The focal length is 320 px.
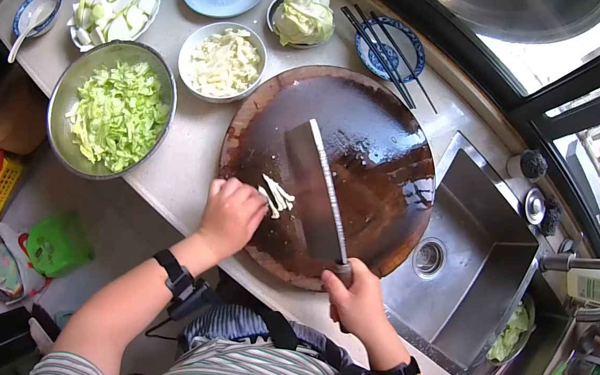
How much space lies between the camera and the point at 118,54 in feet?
1.634

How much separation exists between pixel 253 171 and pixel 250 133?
0.062 meters

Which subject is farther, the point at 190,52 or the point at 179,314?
the point at 190,52

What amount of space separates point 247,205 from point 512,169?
607 mm

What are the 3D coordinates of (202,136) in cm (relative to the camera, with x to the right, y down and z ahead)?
(-17.1, -9.1, 55.0)

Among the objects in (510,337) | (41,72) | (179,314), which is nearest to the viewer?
(179,314)

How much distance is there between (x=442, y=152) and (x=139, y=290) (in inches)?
23.44

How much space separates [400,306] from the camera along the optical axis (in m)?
0.752

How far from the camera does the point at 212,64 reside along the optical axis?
51.6cm

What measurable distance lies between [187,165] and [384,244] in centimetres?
36.9

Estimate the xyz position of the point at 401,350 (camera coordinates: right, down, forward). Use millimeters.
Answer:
(136, 206, 362)

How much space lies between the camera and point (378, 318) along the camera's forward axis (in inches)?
14.51

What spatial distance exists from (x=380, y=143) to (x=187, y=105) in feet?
1.167

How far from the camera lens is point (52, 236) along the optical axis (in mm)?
1006

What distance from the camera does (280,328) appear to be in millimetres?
441

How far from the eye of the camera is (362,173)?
54.5 cm

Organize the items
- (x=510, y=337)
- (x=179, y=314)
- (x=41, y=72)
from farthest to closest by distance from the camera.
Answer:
(x=510, y=337)
(x=41, y=72)
(x=179, y=314)

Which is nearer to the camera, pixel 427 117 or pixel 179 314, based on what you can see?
pixel 179 314

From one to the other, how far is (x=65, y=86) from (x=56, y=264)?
91.4cm

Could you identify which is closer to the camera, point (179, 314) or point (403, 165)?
point (179, 314)

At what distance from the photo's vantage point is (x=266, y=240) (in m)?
0.509

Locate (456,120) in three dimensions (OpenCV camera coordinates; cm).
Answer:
(34.7, -14.0, 63.7)

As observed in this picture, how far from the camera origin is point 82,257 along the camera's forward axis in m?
1.153
